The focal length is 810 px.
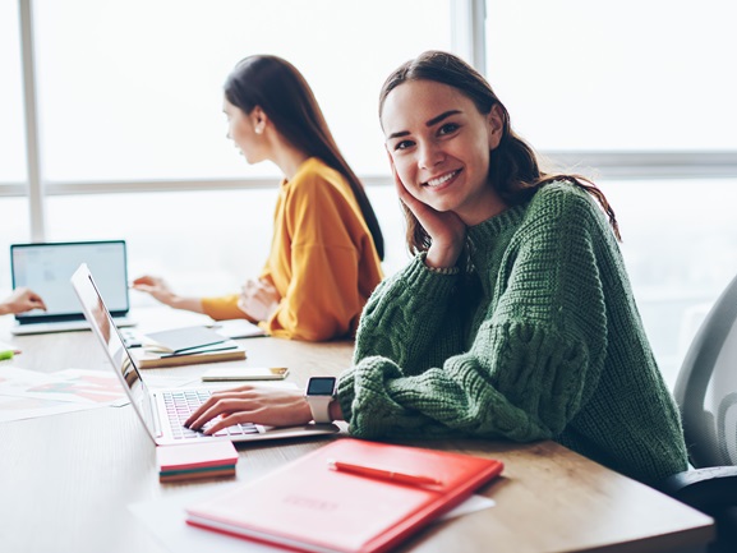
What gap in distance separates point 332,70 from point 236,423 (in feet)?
6.65

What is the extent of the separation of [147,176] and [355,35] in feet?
2.97

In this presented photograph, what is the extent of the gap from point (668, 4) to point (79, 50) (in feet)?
7.41

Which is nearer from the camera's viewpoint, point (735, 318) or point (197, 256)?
point (735, 318)

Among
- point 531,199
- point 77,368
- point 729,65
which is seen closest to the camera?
point 531,199

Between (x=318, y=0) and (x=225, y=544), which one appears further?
(x=318, y=0)

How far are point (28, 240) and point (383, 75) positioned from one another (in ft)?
4.44

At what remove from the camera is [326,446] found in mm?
1005

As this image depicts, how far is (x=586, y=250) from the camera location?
3.62 feet

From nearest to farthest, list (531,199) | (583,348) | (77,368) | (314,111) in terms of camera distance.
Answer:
(583,348) → (531,199) → (77,368) → (314,111)

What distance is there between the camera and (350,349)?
6.00 ft

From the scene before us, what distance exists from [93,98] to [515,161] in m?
1.79

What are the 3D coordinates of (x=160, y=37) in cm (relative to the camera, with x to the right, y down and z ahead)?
(-70, -80, 273)

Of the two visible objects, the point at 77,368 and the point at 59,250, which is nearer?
the point at 77,368

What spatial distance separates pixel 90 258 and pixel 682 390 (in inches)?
62.6

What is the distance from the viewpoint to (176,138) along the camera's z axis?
109 inches

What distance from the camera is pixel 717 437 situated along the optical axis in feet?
4.51

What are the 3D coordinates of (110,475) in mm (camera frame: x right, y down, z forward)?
(-311, 240, 979)

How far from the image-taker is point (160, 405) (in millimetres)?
1267

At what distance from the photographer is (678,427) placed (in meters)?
1.21

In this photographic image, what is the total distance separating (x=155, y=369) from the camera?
1.62 m

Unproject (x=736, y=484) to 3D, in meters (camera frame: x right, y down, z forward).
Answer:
(0.51, 0.29, 1.10)

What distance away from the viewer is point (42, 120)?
262cm
